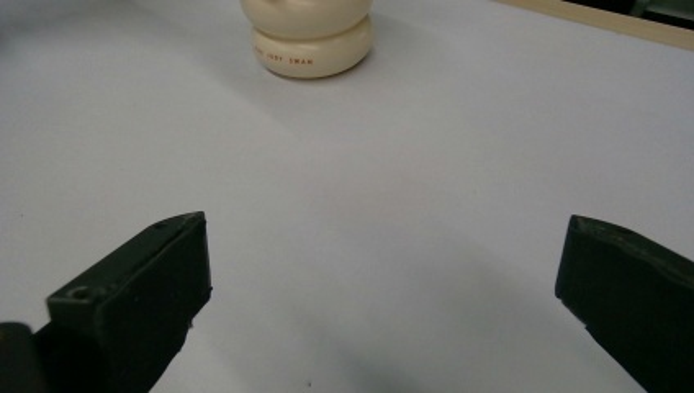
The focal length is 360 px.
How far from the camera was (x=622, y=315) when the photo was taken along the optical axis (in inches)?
2.71

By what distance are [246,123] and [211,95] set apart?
0.05 m

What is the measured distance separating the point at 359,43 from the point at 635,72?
0.22 m

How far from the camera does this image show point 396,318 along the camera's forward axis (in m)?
0.16

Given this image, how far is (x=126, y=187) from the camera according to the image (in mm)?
224

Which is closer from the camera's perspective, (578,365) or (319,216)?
(578,365)

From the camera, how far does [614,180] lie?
0.21 metres

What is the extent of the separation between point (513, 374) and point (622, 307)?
3.62 inches

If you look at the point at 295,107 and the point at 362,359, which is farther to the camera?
the point at 295,107

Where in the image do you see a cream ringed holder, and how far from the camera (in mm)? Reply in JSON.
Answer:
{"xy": [308, 31], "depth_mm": 251}

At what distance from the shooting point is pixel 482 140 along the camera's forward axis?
0.23m

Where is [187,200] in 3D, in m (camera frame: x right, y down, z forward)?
(-0.095, 0.002, 0.214)

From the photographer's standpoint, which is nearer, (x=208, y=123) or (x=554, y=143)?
(x=554, y=143)

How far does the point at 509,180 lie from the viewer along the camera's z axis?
8.29 inches

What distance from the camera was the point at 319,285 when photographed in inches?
6.87

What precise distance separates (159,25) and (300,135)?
0.24m

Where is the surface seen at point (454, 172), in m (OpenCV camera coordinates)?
(0.066, -0.015, 0.217)

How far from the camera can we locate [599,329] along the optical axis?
0.07 metres
